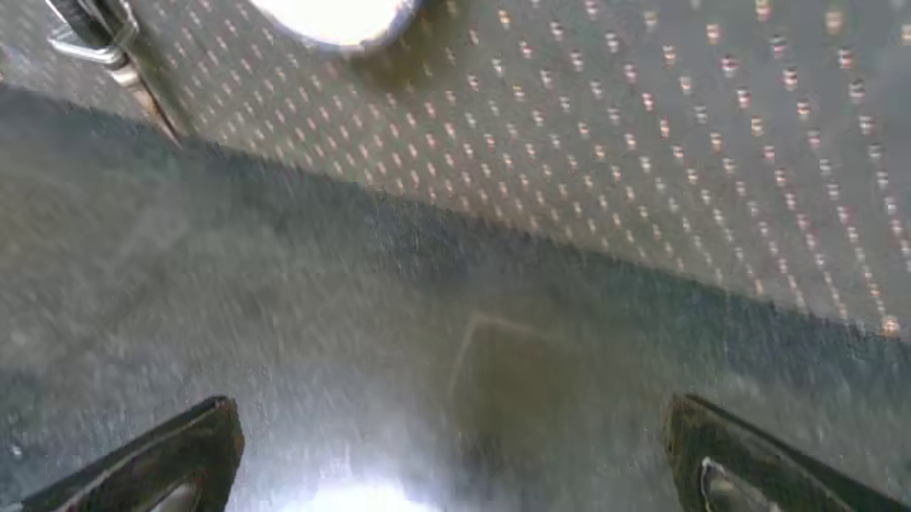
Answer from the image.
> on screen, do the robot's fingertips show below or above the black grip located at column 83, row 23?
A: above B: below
B
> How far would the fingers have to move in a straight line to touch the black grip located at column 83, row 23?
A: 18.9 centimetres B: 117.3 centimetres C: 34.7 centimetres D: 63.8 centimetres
C
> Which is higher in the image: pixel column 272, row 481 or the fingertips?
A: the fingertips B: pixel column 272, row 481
A
